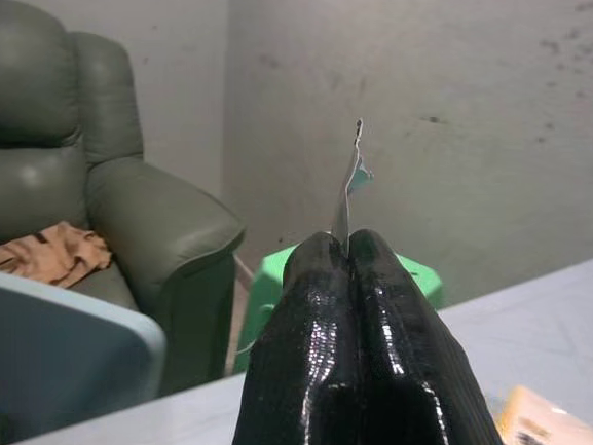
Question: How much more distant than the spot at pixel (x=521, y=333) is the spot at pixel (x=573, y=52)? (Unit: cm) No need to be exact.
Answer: 26 cm.

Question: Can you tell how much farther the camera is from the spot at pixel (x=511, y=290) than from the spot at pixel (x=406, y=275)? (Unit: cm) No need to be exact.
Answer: 37 cm.

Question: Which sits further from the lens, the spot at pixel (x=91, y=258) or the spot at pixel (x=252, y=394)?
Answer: The spot at pixel (x=91, y=258).

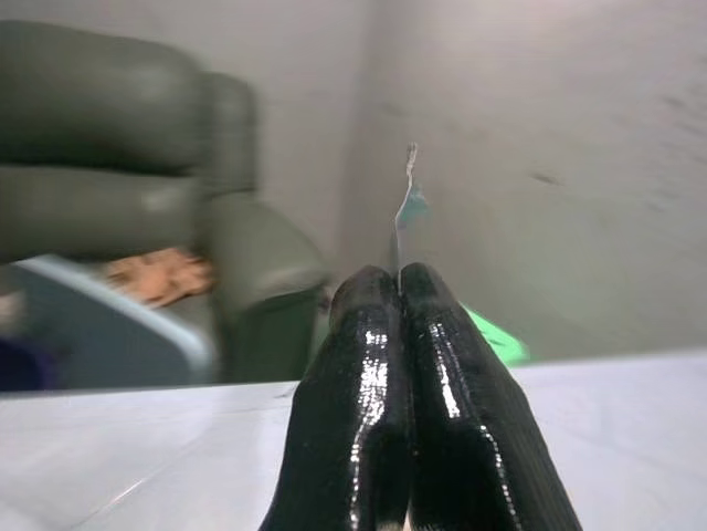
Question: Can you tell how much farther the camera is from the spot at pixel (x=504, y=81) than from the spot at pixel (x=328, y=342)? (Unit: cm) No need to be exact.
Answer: 83 cm.

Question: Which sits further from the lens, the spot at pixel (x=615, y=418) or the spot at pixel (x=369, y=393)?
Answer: The spot at pixel (x=615, y=418).

